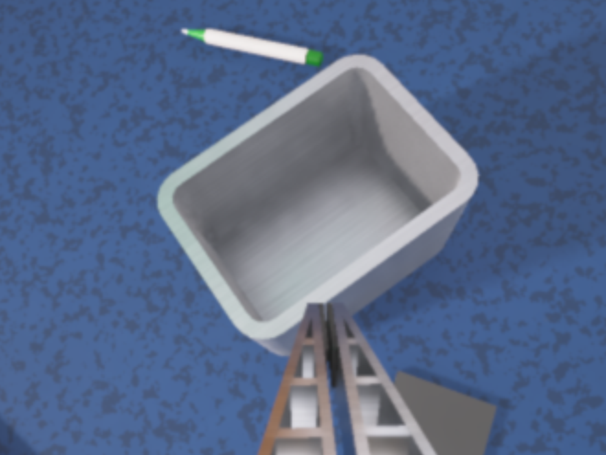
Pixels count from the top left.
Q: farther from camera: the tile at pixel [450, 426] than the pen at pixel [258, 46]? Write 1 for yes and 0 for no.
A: 0
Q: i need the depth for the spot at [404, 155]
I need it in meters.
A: I'd say 0.283 meters.
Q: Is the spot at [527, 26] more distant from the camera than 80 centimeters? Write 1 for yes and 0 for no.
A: 0
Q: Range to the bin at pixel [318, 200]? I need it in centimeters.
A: It's roughly 32.4 centimeters from the lens.
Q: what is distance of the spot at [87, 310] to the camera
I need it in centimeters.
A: About 31.7 centimeters.
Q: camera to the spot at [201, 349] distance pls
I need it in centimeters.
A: Maybe 30.0 centimeters.
